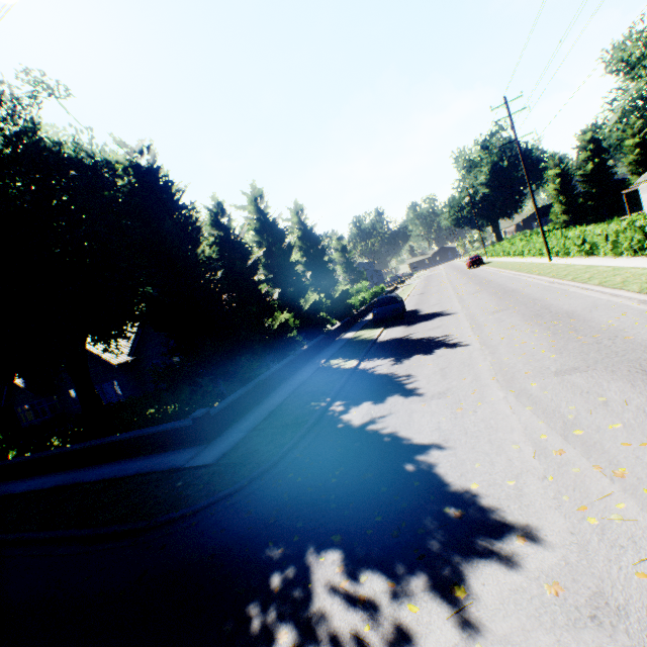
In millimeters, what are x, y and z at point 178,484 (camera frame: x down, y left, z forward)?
(3602, 3241, 7227)

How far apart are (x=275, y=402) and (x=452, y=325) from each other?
27.4 feet

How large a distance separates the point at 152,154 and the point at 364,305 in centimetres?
2450

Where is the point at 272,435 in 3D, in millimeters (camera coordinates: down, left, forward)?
(2849, 1302, 8250)

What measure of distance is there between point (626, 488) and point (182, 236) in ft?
43.8

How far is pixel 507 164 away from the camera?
2559 inches

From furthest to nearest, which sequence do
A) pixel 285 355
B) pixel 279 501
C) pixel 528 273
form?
pixel 528 273 > pixel 285 355 > pixel 279 501

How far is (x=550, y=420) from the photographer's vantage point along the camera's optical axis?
5.11 m

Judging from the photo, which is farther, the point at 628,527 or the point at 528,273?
the point at 528,273

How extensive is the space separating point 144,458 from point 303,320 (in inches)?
440

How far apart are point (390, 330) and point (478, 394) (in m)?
11.6

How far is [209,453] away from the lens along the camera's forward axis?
27.9 feet

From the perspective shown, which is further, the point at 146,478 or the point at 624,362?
the point at 146,478

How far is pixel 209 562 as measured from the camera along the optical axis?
4527mm

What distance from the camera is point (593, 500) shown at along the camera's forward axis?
3.46 metres

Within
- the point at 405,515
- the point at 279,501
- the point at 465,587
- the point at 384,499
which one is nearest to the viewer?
the point at 465,587

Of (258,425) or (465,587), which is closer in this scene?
(465,587)

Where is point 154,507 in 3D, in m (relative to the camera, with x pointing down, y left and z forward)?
(3.72, 3.41, 6.52)

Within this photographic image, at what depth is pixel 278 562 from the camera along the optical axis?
13.4ft

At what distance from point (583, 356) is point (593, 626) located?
5.94 metres

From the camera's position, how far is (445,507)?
13.3 feet

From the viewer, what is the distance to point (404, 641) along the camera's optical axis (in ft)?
9.04

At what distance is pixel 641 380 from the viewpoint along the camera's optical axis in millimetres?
5348
